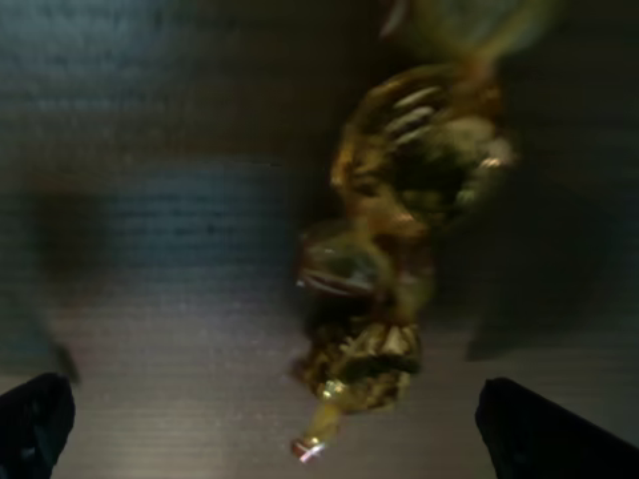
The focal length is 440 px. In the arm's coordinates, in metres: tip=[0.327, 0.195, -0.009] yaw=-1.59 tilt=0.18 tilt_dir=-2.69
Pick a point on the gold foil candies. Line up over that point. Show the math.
Gold foil candies: pixel (390, 240)
Going straight down, the gripper lands at: (280, 374)
Offset right in the image ≈ 0.016 m
Offset up in the image ≈ 0.044 m
Image right, in the arm's axes = (cos(yaw), sin(yaw)) = (cos(-1.59), sin(-1.59)) = (-0.019, -1.000)
Image up, in the arm's axes = (-sin(yaw), cos(yaw)) = (1.000, -0.019)
Move = offset right * image right + offset up * image up = 0.016 * (-0.019, -1.000) + 0.044 * (1.000, -0.019) = (0.044, -0.017) m
Target = tip + move = (0.327, 0.195) + (0.044, -0.017) = (0.371, 0.178) m
Distance to move = sqrt(0.044^2 + (-0.017)^2) = 0.047 m
Lined up to begin with (within 0.02 m)? 0.047 >= 0.02, so no
